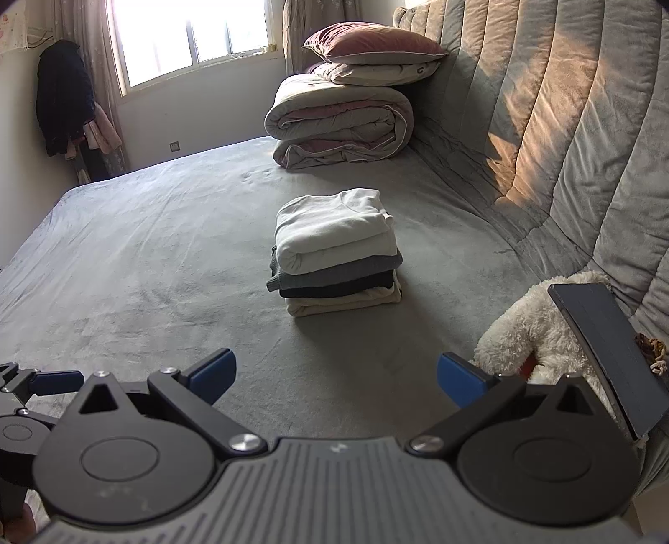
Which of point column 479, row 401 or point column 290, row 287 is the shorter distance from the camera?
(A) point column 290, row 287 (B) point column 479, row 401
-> B
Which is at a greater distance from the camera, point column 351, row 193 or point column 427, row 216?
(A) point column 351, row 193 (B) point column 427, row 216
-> B
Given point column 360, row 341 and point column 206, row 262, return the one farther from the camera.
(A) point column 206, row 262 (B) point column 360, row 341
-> A
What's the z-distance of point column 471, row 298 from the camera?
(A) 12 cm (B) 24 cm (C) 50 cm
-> C
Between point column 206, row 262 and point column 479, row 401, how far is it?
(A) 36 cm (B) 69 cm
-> B
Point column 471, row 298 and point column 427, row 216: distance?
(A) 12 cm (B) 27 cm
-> B
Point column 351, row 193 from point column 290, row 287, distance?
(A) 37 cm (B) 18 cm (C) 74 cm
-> B
